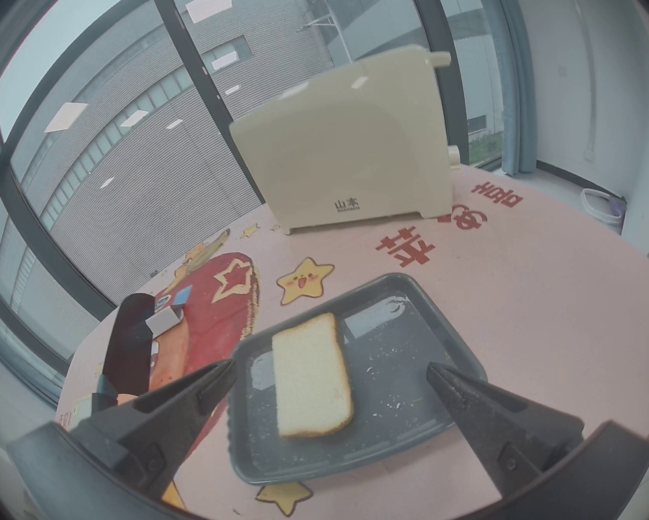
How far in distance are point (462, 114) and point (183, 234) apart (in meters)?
2.060

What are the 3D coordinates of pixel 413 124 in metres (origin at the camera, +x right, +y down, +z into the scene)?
(0.076, -0.119, 0.148)

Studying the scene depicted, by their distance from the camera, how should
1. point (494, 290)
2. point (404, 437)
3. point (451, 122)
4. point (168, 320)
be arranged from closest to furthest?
point (404, 437), point (494, 290), point (168, 320), point (451, 122)

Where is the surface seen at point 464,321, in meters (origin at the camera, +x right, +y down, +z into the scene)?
(0.095, 0.041, 0.116)

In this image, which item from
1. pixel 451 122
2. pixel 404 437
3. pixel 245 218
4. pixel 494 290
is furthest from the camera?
pixel 451 122

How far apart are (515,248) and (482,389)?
145 mm

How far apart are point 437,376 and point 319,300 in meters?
0.116

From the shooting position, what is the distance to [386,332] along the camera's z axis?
0.429 feet

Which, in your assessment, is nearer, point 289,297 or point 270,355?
point 270,355

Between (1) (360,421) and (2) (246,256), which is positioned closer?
(1) (360,421)

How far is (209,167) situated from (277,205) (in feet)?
3.319

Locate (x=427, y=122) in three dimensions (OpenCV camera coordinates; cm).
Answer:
(8.9, -12.1, 14.5)

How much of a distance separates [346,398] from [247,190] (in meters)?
1.207

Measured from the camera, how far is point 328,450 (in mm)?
87

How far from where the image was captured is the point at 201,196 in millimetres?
1036

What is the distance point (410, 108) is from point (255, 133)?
15.7cm

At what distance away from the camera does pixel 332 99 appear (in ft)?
0.497

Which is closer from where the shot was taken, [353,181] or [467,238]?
[467,238]

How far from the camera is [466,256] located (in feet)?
0.497

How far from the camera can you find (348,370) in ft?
0.395

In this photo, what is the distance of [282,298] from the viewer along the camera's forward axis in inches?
7.86

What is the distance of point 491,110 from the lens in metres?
1.249

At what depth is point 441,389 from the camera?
7.8 centimetres
